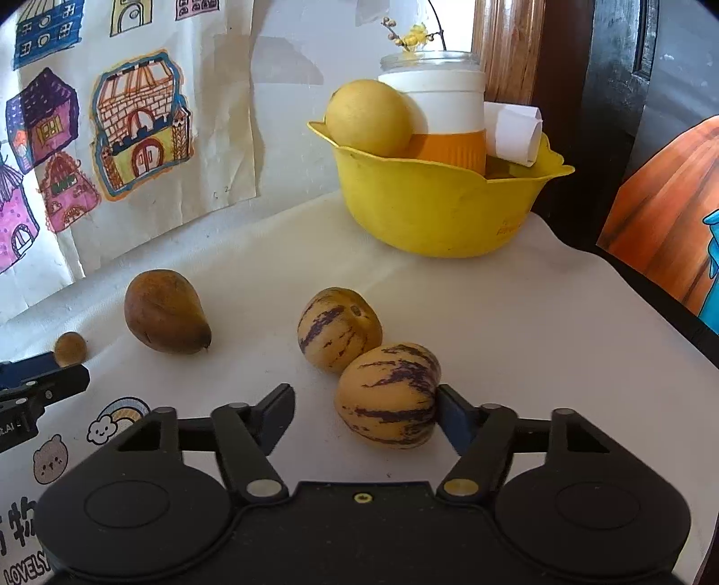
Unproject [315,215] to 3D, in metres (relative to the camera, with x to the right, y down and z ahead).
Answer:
(-0.044, -0.089, 0.310)

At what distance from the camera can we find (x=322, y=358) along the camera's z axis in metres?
0.168

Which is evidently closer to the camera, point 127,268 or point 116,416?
point 116,416

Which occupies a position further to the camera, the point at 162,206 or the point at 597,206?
the point at 597,206

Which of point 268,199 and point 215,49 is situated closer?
point 215,49

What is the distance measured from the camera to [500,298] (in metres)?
0.234

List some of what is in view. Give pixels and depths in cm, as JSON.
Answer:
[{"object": "jar", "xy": [443, 113], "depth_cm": 19.6}, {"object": "yellow bowl", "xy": [432, 212], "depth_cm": 21.4}, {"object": "yellow fruit", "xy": [369, 117], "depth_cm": 17.7}]

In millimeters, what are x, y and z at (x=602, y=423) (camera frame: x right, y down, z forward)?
(145, 68, 157)

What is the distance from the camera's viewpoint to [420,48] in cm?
23.1

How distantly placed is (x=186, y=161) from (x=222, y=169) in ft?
0.115

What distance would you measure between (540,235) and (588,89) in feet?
0.988

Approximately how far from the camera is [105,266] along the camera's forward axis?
0.217 m

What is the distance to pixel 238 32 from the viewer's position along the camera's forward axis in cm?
18.4

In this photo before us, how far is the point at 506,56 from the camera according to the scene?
239 millimetres

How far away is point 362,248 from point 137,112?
0.697 ft

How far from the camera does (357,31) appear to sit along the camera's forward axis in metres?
0.243

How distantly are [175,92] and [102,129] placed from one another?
0.062 m

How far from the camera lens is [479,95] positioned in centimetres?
19.4
